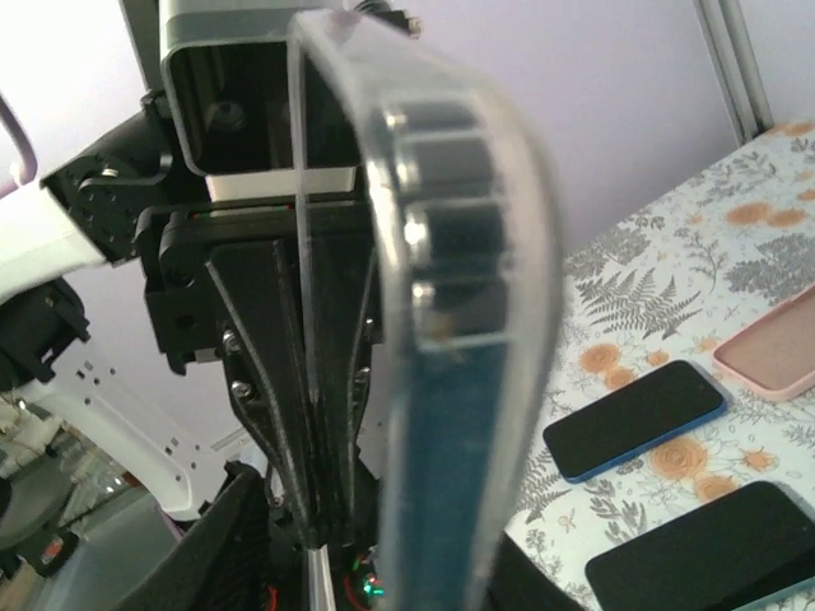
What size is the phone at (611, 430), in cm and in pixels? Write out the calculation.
True size ≈ 14.5 cm
Edges: (554, 459), (708, 382)
Apparent size = √((708 - 554)² + (459 - 382)²) = 172 px
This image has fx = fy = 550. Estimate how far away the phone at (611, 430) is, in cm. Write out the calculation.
Distance = focal length × true size / apparent size = 550 × 14.5 / 172 = 46.4 cm
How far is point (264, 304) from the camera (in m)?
0.14
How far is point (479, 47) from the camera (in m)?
0.67
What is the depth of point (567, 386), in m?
0.57
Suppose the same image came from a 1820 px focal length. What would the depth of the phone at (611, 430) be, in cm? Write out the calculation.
Distance = focal length × true size / apparent size = 1820 × 14.5 / 172 = 153.4 cm
